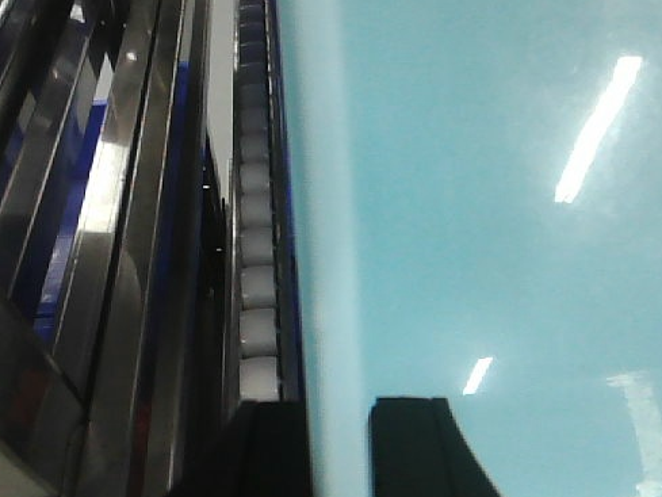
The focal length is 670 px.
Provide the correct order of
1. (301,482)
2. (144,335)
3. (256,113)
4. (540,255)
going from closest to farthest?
(301,482) < (540,255) < (144,335) < (256,113)

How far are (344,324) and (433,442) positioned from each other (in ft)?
0.068

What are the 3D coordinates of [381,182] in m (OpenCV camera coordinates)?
(0.018, -0.024, 0.245)

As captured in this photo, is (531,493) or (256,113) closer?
(531,493)

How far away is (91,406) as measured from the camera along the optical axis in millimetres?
356

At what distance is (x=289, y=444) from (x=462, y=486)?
0.083 ft

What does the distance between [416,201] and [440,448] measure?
0.525ft

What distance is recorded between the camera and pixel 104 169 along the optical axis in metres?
0.474

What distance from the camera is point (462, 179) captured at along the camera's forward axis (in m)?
0.238

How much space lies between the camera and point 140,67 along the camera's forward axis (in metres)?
0.558

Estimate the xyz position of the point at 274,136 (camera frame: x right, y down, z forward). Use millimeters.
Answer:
(-46, -90, 537)

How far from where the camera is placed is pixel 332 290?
0.102 metres

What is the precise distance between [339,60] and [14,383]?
224mm

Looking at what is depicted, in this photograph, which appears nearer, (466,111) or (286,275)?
(466,111)

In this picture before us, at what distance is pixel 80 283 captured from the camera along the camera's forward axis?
0.406 metres

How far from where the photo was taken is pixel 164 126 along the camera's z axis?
50.9cm

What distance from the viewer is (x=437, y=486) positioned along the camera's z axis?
0.269 ft

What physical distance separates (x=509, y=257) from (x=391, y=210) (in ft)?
0.148

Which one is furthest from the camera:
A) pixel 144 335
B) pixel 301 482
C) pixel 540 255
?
pixel 144 335

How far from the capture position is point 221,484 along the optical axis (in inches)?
3.32

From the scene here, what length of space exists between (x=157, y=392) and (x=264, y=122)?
255mm

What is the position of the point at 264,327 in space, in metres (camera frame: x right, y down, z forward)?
(-0.042, 0.050, 0.422)

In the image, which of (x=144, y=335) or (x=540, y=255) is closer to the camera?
(x=540, y=255)
